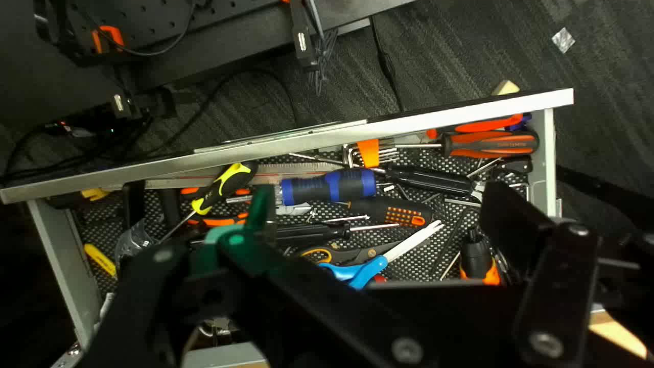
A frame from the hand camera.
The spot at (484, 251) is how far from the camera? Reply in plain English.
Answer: I'd say 50 cm.
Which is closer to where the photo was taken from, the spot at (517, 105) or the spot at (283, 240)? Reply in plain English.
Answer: Pretty sure it's the spot at (517, 105).
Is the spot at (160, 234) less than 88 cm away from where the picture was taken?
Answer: yes
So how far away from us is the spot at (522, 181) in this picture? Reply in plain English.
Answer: About 51 cm.
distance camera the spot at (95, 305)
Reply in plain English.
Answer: The depth is 57 cm.
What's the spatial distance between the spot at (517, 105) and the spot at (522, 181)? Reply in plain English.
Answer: Estimated: 12 cm.
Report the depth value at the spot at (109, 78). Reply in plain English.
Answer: Roughly 52 cm from the viewpoint.
